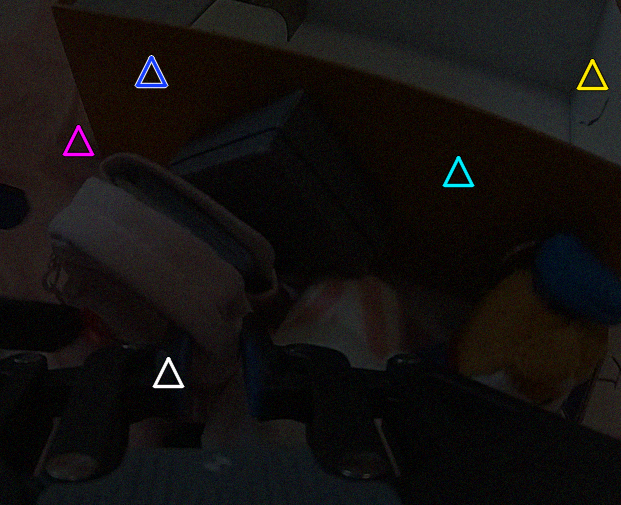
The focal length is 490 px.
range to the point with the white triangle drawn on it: 96mm.
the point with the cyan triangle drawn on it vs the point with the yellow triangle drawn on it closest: The point with the cyan triangle drawn on it.
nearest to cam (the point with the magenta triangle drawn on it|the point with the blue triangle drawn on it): The point with the blue triangle drawn on it.
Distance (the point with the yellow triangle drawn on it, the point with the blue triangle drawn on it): 312mm.
